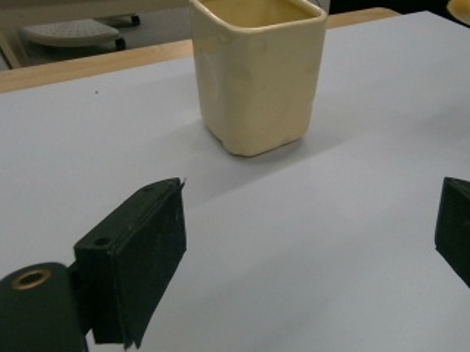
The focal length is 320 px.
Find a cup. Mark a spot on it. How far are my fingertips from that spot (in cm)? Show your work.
Where the fingertips would meet: at (305, 197), depth: about 11.4 cm
Cup: at (259, 37), depth: about 19.6 cm
Ahead = object depth - fingertip depth = 19.6 - 11.4 = 8.2 cm
Right of the fingertips: about -2.1 cm
Down from the fingertips: about -9.3 cm
Straight-line distance = sqrt(ahead^2 + right^2 + down^2) = sqrt(8.2^2 + (-2.1)^2 + (-9.3)^2) = 12.6 cm
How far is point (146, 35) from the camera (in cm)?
180.6
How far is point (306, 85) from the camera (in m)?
0.247
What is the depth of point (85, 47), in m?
1.625
